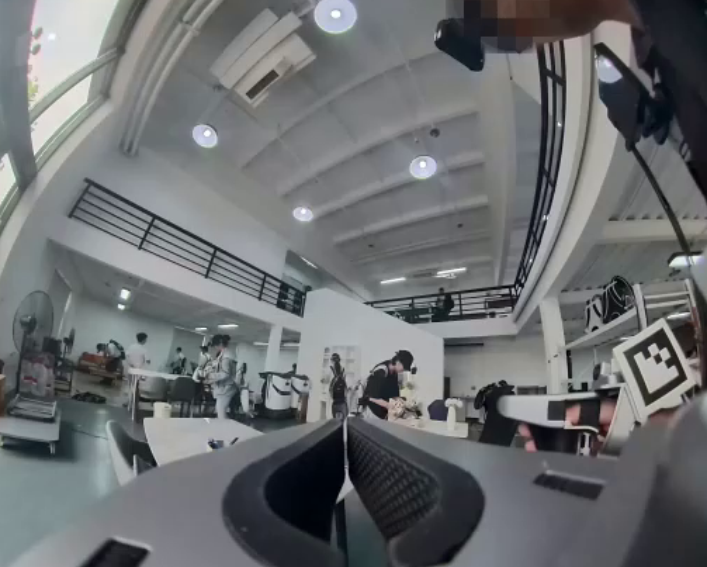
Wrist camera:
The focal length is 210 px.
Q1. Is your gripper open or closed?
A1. Your gripper is closed, with its two fingertips meeting.

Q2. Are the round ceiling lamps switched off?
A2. No, the round ceiling lamps are lit.

Q3. Compute the norm of the vector from the surface at (287, 246) to the table located at (189, 436). (Unit: cm)
A3. 599 centimeters.

Q4. In this photo, does the table located at (189, 436) lie less than 40 centimeters from the point the shot was taken from? Yes or no?
A4. No.

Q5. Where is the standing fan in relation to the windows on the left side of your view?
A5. Below the windows

